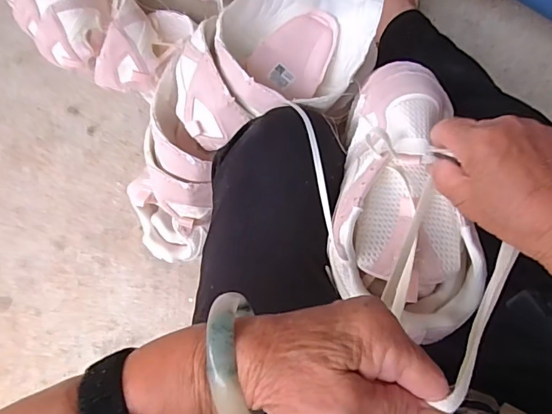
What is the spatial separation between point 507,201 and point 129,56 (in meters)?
0.60

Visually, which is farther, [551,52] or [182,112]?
[551,52]

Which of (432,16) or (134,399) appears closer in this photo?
(134,399)

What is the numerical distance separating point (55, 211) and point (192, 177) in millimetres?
457

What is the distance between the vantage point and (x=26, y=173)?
0.86 meters

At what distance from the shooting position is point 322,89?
0.53 meters

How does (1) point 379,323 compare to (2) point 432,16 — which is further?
(2) point 432,16

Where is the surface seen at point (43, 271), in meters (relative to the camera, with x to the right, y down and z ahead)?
(-0.404, 0.113, 0.845)

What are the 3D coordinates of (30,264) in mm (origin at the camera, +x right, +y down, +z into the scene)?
(-425, 100, 846)

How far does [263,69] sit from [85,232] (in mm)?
485

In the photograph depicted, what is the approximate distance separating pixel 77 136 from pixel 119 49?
8.44 inches

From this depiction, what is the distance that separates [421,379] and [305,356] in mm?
56

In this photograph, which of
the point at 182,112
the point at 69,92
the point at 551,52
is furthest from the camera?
the point at 69,92

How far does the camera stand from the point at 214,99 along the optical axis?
1.587 feet

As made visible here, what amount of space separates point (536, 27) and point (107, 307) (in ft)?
2.81

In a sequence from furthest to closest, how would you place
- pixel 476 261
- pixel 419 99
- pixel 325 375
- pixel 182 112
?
1. pixel 182 112
2. pixel 419 99
3. pixel 476 261
4. pixel 325 375

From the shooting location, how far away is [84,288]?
837mm

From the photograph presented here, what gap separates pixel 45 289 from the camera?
2.771 ft

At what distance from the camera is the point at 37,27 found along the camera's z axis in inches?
28.75

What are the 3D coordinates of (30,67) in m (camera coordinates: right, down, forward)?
(-0.425, -0.243, 0.844)

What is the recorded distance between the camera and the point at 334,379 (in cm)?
19.7

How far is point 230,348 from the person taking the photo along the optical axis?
213 millimetres

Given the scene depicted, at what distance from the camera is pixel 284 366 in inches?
8.01
